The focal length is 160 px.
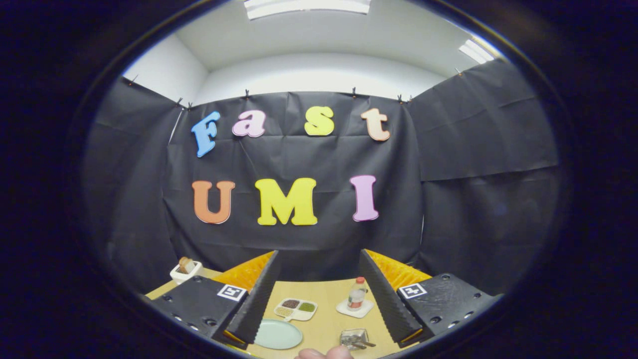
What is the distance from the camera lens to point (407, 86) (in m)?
1.086

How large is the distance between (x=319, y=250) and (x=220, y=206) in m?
0.630

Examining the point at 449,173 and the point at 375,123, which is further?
the point at 375,123

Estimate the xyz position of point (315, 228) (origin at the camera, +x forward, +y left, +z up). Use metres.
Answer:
(0.835, 0.042, -0.283)

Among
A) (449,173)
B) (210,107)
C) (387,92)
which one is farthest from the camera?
(387,92)

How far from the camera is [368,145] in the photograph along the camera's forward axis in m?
0.947

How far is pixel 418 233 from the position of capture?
2.856 ft

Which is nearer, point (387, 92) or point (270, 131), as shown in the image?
point (270, 131)

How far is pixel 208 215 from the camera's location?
0.740 meters

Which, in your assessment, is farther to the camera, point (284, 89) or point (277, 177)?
point (284, 89)

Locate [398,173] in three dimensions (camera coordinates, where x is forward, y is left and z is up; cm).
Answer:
(94.0, -47.8, 6.2)

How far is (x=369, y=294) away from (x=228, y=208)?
0.896 metres

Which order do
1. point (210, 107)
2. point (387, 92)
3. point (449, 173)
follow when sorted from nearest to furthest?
point (449, 173) < point (210, 107) < point (387, 92)

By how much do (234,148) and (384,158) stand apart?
0.905m

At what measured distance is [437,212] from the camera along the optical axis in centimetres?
78.9

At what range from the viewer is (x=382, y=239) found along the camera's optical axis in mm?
884

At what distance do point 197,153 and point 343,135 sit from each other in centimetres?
94.6

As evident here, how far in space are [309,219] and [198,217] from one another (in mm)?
689

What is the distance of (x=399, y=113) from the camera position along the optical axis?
1019 millimetres

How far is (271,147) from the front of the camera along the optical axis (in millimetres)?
858

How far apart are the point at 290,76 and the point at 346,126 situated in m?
0.710

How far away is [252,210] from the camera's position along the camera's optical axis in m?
0.798

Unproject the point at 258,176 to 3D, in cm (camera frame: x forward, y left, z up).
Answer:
(82.6, 35.1, 3.5)
